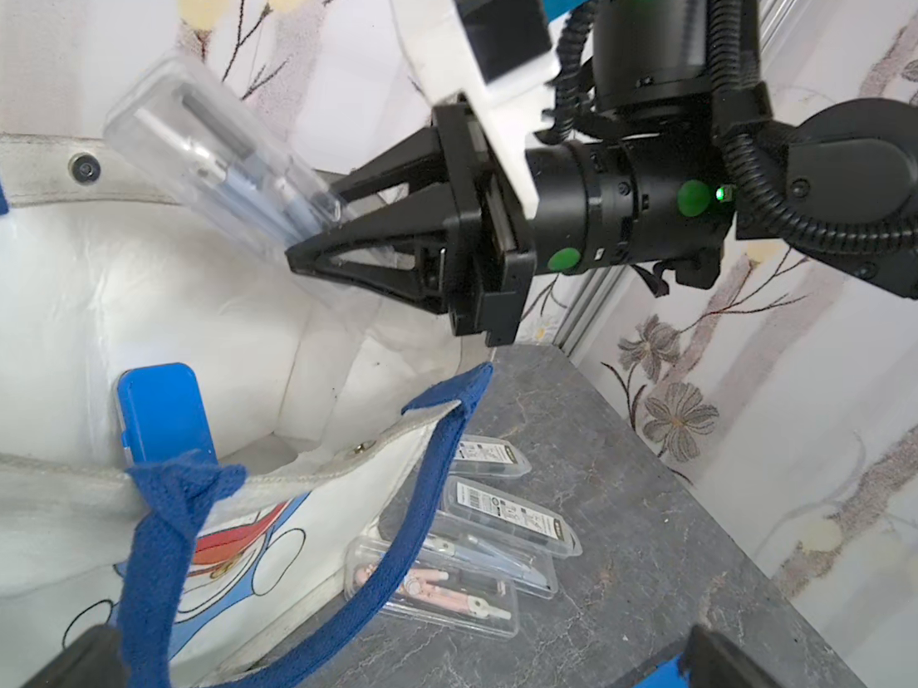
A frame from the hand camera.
Which direction on screen, down or up, brings the blue handle to the blue case at column 164, row 414?
Options: up | down
up

Assume the blue handle stays where it is. Does the gripper need to move right to align with it?
Options: No | Yes
No

With respect to the camera, is the blue case at column 164, row 414 moved farther or closer when it's brought to the blue handle?
Options: closer | farther
closer

In this wrist camera shot, should the blue case at column 164, row 414 be moved to the right or to the left to line up with the gripper?
Options: left | right
right

